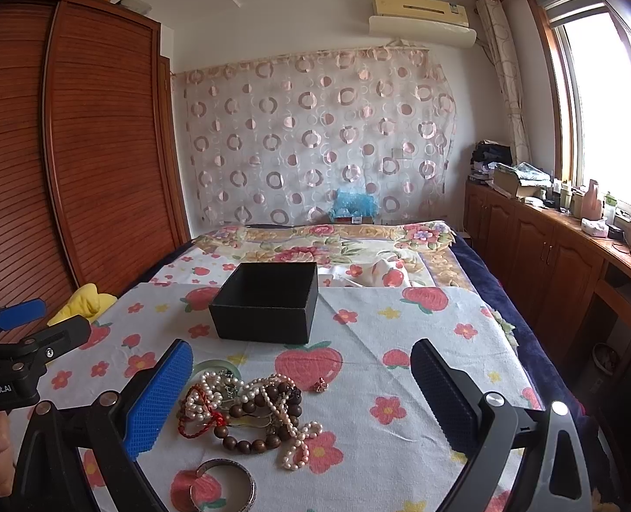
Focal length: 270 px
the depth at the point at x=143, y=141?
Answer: approximately 103.8 cm
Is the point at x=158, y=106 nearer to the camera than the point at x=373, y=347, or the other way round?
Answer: the point at x=373, y=347
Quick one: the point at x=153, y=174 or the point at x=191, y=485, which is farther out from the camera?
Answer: the point at x=153, y=174
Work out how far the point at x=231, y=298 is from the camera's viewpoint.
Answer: approximately 38.5 cm
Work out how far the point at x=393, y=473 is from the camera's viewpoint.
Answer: approximately 16.3 cm
